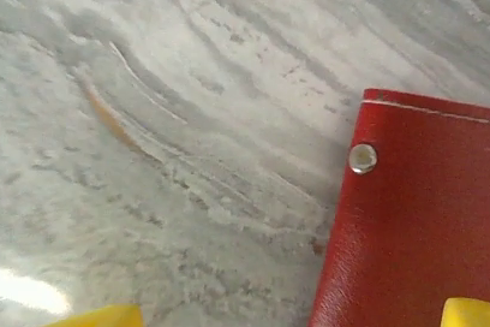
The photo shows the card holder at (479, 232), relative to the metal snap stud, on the right.
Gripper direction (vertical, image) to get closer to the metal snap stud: up.
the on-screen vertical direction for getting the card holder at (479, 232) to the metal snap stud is up
